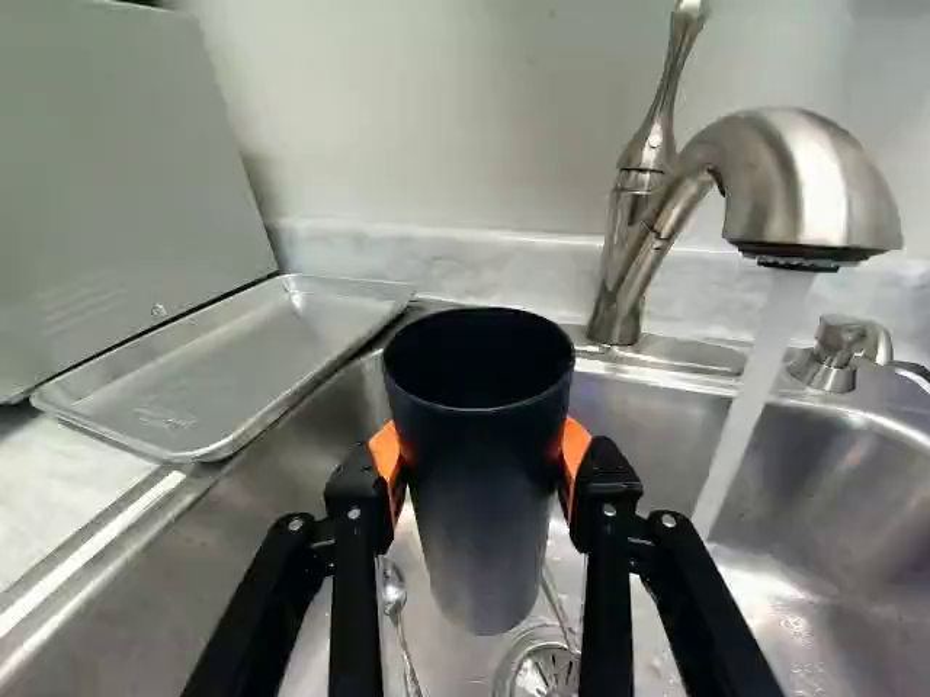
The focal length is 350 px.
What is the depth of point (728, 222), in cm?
13.3
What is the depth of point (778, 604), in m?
0.333
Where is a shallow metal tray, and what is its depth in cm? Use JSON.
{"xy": [185, 392], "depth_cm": 32.4}
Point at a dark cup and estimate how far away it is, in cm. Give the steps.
Location: (475, 378)
Opposite edges: (478, 308), (478, 633)
Size in pixels = 633 − 308 = 325 px
True size ≈ 16.0 cm
Depth = focal length × true size / size in pixels = 350 × 16.0 / 325 = 17.2 cm
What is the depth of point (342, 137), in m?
0.448
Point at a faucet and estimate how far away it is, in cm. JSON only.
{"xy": [811, 206], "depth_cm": 11.1}
